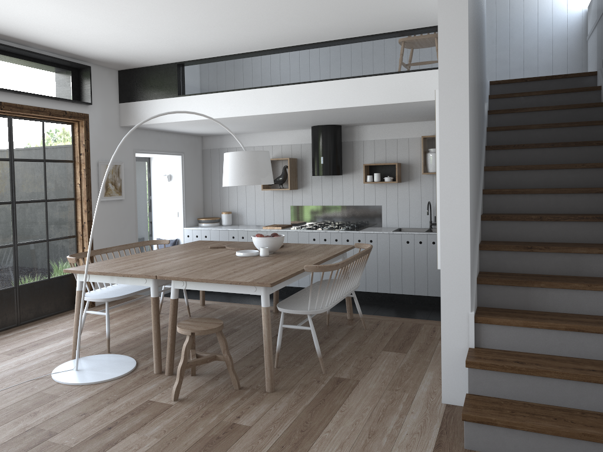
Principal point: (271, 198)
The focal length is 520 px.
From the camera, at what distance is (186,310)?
581 cm

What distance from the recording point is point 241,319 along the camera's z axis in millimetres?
5386

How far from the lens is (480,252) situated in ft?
12.1

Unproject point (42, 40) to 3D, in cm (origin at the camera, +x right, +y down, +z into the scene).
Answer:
(-224, -153, 507)

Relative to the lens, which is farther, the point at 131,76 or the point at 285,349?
the point at 131,76

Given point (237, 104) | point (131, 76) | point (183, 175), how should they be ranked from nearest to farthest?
point (237, 104) → point (131, 76) → point (183, 175)

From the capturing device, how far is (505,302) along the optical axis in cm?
338

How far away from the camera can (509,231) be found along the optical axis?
385 centimetres

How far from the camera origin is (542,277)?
11.2 feet

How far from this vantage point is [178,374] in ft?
11.3

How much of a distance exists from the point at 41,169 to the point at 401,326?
13.4ft

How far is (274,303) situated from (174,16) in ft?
10.1

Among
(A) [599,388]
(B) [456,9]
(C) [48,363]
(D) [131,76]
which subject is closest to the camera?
(A) [599,388]

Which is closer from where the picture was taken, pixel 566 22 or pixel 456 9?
pixel 456 9

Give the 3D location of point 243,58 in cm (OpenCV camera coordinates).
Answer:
(-32, -157, 583)

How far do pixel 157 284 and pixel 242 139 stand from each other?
14.1ft

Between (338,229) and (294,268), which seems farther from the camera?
(338,229)

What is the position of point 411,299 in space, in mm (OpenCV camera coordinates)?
(1732, 1253, 6403)

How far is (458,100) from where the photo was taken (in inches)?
125

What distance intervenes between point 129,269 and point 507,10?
538 cm

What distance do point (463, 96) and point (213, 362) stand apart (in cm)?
269

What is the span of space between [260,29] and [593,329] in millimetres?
3589

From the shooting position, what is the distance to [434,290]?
20.6 feet
